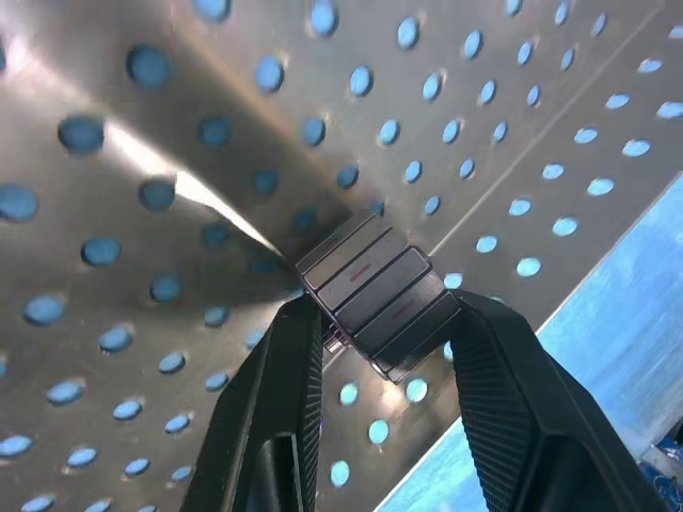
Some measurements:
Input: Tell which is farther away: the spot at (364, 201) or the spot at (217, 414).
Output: spot at (364, 201)
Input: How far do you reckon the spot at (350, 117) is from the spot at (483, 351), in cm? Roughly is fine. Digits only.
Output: 6
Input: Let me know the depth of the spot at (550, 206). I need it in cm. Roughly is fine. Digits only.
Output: 12
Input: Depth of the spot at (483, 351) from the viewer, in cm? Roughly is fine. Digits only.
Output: 8
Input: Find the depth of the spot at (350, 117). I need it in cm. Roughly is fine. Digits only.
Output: 9
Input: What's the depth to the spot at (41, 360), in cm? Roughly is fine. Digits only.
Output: 8
